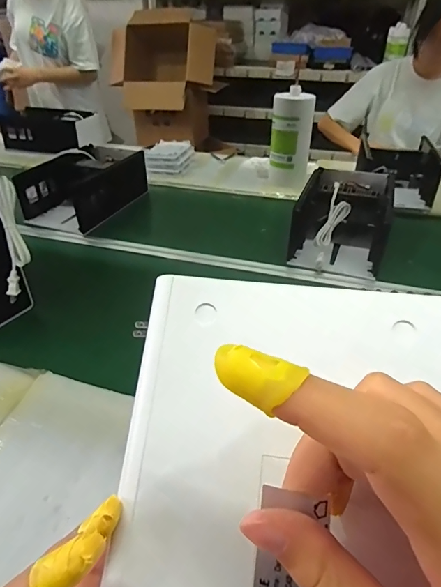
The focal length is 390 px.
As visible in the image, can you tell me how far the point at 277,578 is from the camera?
5.18 inches

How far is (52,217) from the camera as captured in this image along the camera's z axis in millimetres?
1149

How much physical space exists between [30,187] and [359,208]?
0.901 m

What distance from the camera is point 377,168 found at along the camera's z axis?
1261mm

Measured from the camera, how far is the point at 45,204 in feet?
3.811

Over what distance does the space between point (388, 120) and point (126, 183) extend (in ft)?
3.596

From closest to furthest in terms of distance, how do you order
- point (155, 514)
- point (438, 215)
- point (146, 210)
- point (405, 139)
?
point (155, 514) < point (438, 215) < point (146, 210) < point (405, 139)

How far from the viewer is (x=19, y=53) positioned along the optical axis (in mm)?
1726

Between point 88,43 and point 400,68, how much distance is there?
1.268 metres

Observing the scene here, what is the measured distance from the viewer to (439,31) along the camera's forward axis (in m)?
1.256

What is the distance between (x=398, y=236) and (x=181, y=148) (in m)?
0.823

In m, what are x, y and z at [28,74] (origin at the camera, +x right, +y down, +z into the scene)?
(-0.823, -0.939, 1.680)

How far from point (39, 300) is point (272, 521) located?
2.642ft

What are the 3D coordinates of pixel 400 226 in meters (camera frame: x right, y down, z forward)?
(0.557, -0.208, 1.212)

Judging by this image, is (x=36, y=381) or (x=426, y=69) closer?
(x=36, y=381)

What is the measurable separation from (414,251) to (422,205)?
0.458 feet

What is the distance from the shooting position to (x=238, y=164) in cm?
150.1

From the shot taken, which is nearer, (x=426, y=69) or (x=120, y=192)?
(x=120, y=192)

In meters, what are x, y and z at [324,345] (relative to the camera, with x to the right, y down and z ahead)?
(0.044, 0.022, 0.167)

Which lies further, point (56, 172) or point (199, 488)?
point (56, 172)

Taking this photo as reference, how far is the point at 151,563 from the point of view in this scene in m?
0.144

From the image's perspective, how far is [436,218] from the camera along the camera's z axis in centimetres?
115.0

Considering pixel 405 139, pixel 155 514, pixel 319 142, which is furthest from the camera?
pixel 319 142
